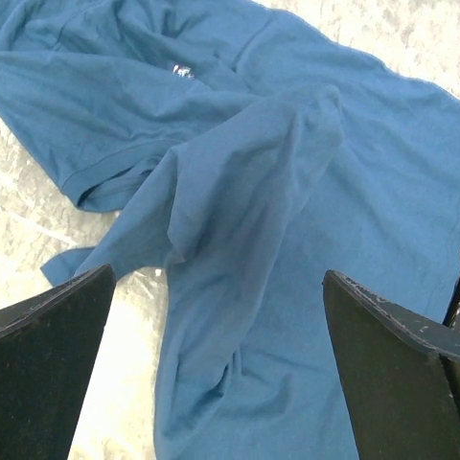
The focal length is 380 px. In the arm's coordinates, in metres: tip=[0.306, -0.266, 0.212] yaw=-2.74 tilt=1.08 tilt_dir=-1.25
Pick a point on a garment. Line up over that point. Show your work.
Garment: pixel (265, 158)
Going straight down, the gripper lands at: (195, 291)
Error right in the image ≈ 0.036 m
Error up in the image ≈ 0.080 m
Image right, in the arm's axes = (cos(yaw), sin(yaw)) = (cos(-2.74), sin(-2.74)) = (-0.920, -0.391)
Image up, in the arm's axes = (-sin(yaw), cos(yaw)) = (0.391, -0.920)
Move = error right × image right + error up × image up = 0.036 × (-0.920, -0.391) + 0.080 × (0.391, -0.920) = (-0.002, -0.088) m
Target = tip + move = (0.306, -0.266) + (-0.002, -0.088) = (0.304, -0.354) m
Distance to move = √((-0.002)² + (-0.088)²) = 0.088 m
Lined up before moving (within 0.02 m)? 0.088 ≥ 0.02, so no
